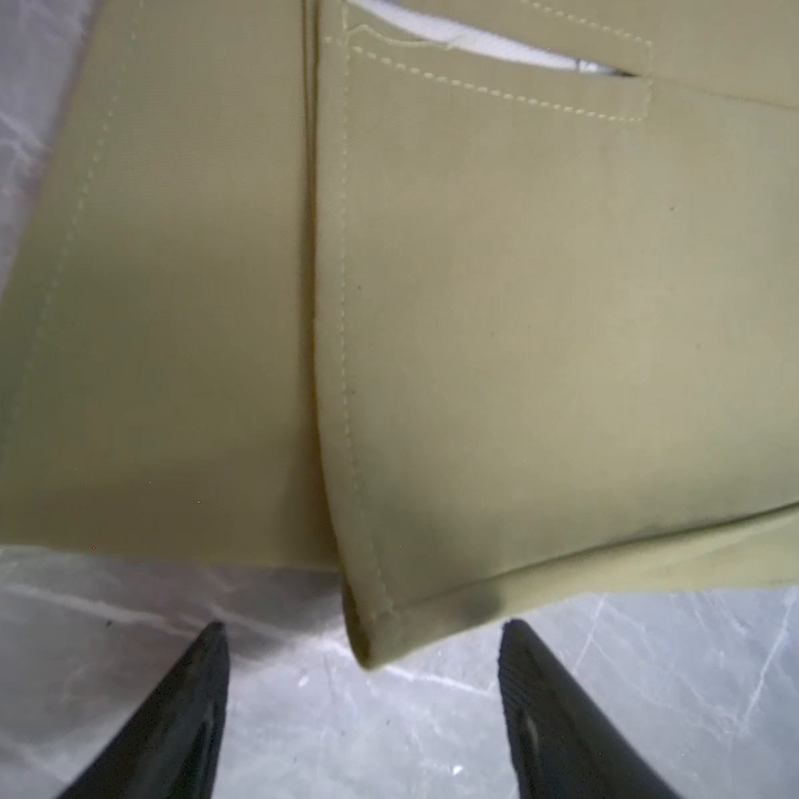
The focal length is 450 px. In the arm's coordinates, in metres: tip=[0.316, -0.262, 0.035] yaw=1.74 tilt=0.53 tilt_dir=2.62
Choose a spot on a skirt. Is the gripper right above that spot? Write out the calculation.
Skirt: pixel (506, 313)
Going straight down, the gripper lands at: (351, 612)
Gap right in the picture ≈ 0.038 m
Gap up in the picture ≈ 0.067 m
Picture right, in the arm's axes = (cos(yaw), sin(yaw)) = (cos(1.74), sin(1.74)) = (-0.168, 0.986)
Picture up, in the arm's axes = (-sin(yaw), cos(yaw)) = (-0.986, -0.168)
Move = gap right * picture right + gap up * picture up = 0.038 * (-0.168, 0.986) + 0.067 * (-0.986, -0.168) = (-0.072, 0.026) m
New position = tip + move = (0.316, -0.262) + (-0.072, 0.026) = (0.244, -0.236) m
Length of the move = sqrt((-0.072)^2 + 0.026^2) = 0.077 m
Lined up (within 0.02 m)? 0.077 >= 0.02, so no
